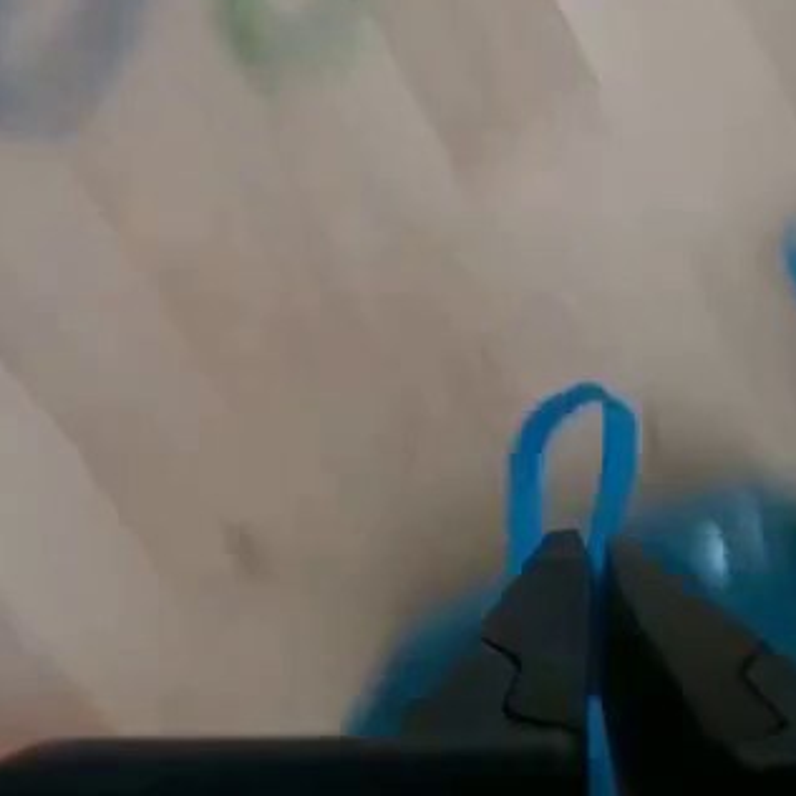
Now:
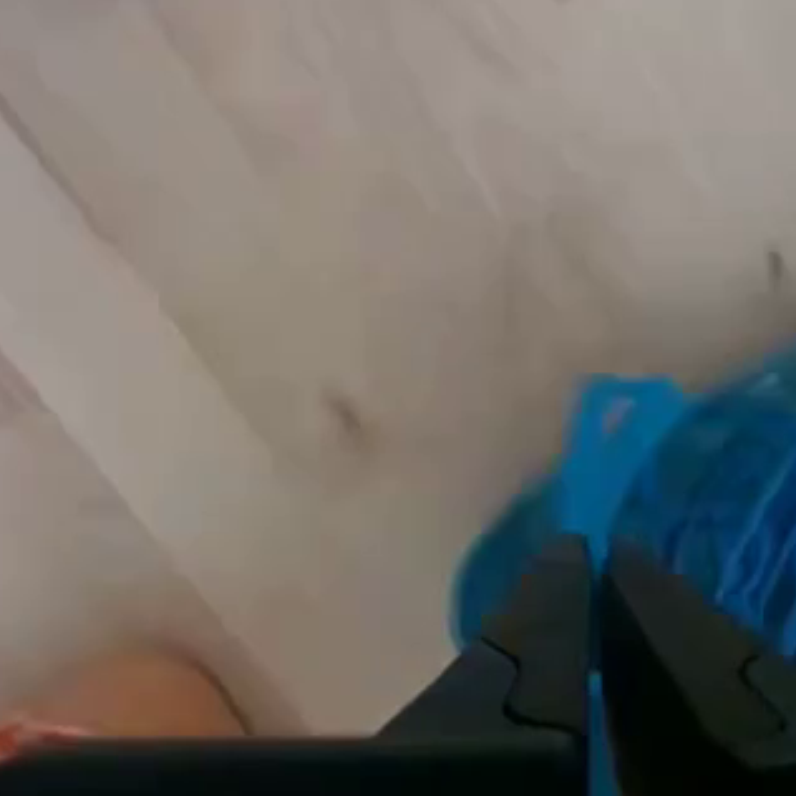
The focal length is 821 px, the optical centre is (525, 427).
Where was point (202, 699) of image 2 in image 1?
out of view
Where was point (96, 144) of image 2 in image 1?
[4, 275]
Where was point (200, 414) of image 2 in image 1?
[99, 534]
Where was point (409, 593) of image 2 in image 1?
[299, 704]
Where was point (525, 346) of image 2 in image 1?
[418, 484]
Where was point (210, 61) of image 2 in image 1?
[124, 206]
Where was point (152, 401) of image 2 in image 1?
[50, 521]
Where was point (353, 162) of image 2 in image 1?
[262, 309]
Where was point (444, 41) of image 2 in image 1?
[354, 205]
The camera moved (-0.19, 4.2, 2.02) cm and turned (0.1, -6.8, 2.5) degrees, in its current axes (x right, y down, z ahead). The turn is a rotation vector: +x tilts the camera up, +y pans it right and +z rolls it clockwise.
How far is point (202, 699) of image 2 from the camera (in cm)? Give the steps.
In image 1: out of view, so can't triangulate
Depth by eye ~ 24.5 cm
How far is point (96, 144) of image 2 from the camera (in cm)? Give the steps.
In image 1: (4, 275)
Lens distortion: small
Without the rotation = (4, 275) rotated by (-0.1, 6.8, -2.5) degrees = (126, 306)
Disparity in y = 306 - 144 = 162 px
Pixels from centre = 306 - 427 = -121 px
Depth = (focal length * move down - pixels from centre * move ahead) / disparity = (821 * 4.2 - (-121) * 2.02) / 162 = (3448.2 - (-244.42)) / 162 = 3692.62 / 162 = 22.8 cm
